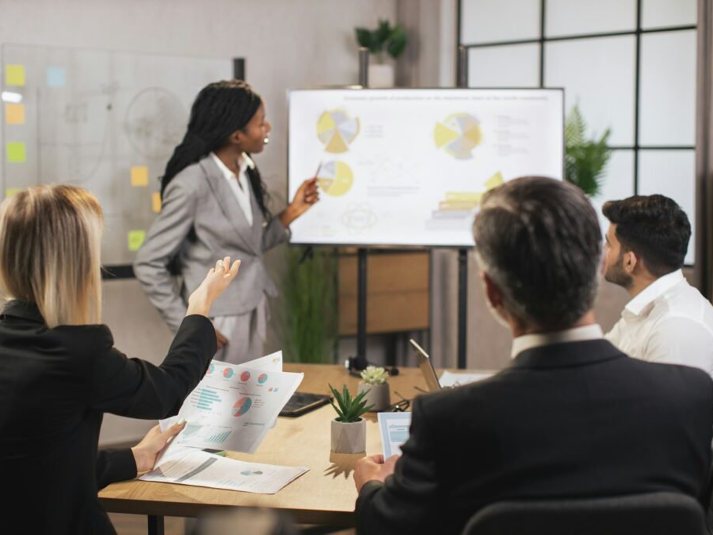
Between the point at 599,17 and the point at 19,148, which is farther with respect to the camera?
the point at 599,17

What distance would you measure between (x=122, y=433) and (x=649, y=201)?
128 inches

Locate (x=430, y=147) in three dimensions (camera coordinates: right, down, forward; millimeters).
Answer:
(345, -560, 4022)

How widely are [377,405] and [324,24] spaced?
339 cm

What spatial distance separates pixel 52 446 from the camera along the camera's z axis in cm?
156

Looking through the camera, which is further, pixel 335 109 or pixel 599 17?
pixel 599 17

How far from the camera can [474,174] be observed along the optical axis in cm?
399

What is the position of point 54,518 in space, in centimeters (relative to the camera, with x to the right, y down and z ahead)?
(-55, 46, 156)

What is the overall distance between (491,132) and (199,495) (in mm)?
2608

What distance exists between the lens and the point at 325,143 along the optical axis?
13.3 ft

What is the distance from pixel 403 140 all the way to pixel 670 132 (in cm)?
173

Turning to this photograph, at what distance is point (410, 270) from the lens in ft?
17.2

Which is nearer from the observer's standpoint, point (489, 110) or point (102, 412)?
point (102, 412)

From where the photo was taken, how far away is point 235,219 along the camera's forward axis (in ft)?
11.3

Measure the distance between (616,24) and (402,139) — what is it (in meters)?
1.76

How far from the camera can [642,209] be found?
2308 millimetres

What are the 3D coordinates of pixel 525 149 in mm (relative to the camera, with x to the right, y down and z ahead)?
(776, -544, 3963)

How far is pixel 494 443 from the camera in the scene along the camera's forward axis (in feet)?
3.94

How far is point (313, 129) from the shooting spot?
4.06 meters

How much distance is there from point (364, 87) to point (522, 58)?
1.65 metres

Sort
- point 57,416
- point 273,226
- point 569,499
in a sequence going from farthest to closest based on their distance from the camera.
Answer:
point 273,226 → point 57,416 → point 569,499

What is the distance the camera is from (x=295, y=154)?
4.07 meters

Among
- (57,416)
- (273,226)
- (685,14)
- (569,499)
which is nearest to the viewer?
(569,499)
